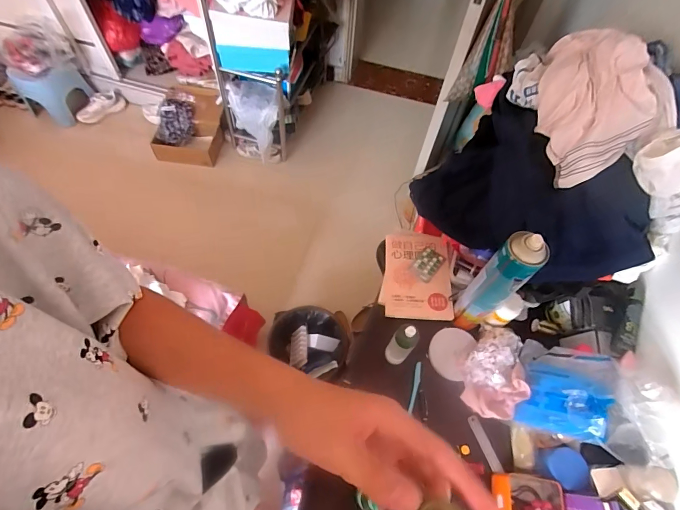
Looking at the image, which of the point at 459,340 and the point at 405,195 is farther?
the point at 405,195

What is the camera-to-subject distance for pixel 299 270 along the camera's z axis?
103.67 inches

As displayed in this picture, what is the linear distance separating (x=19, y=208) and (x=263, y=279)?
8.174 ft

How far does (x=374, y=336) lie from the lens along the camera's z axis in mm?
830

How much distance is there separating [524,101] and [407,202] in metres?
1.124

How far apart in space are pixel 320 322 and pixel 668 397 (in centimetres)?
91.0

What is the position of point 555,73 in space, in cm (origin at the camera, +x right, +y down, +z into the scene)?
(41.3, -34.8, 71.0)

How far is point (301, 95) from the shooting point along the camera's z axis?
213.4 cm

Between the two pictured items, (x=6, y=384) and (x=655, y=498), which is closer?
(x=6, y=384)

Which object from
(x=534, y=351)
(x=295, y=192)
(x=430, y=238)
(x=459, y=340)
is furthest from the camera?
(x=295, y=192)

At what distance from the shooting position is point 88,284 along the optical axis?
28.1 centimetres

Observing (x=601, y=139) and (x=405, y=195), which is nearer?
(x=601, y=139)

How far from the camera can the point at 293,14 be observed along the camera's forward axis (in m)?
1.566

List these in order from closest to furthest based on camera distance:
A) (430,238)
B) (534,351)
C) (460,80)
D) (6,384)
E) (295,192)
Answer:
1. (6,384)
2. (534,351)
3. (430,238)
4. (460,80)
5. (295,192)

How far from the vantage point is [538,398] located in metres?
0.644

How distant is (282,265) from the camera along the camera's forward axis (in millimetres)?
2627

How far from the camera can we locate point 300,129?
233.0 cm

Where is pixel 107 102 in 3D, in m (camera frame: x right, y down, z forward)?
(-1.294, -0.848, 2.065)

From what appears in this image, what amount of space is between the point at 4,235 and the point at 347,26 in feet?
7.196

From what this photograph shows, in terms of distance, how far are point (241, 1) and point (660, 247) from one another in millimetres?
1506

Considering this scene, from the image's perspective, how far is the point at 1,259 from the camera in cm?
22.3

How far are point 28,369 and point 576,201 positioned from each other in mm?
729

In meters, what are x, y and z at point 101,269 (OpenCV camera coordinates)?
(-0.180, 0.011, 0.280)
